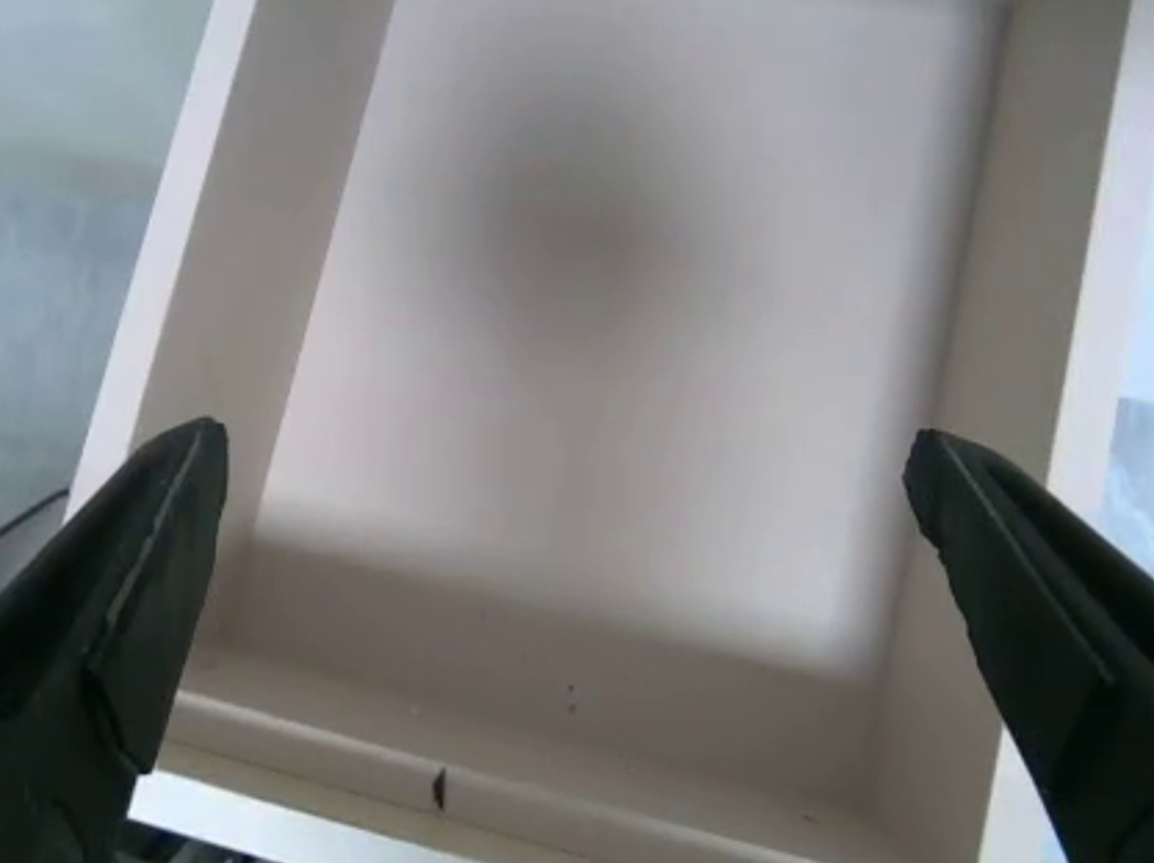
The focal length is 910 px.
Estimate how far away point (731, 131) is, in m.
0.464
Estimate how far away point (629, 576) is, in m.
0.448
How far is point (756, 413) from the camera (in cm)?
44.9
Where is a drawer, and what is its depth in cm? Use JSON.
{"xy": [607, 242], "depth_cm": 46.7}
